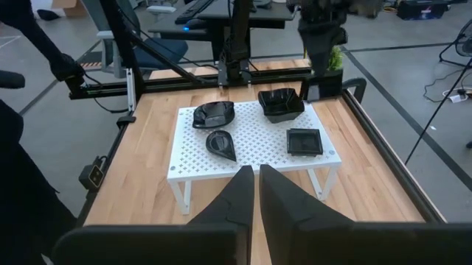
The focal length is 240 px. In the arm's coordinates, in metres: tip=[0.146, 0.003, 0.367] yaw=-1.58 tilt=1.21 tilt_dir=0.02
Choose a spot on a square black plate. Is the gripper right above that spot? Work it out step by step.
Square black plate: at (304, 138)
Where the gripper would land: below the picture
Offset right in the picture ≈ 0.105 m
Offset up in the picture ≈ 0.269 m
Picture right, in the arm's axes = (cos(yaw), sin(yaw)) = (cos(-1.58), sin(-1.58)) = (-0.009, -1.000)
Picture up, in the arm's axes = (-sin(yaw), cos(yaw)) = (1.000, -0.009)
Move = offset right × picture right + offset up × picture up = 0.105 × (-0.009, -1.000) + 0.269 × (1.000, -0.009) = (0.268, -0.107) m
Goal = tip + move = (0.146, 0.003) + (0.268, -0.107) = (0.414, -0.104) m
Distance to move = √(0.268² + (-0.107)²) = 0.289 m
Lined up (within 0.02 m)? 0.289 ≥ 0.02, so no
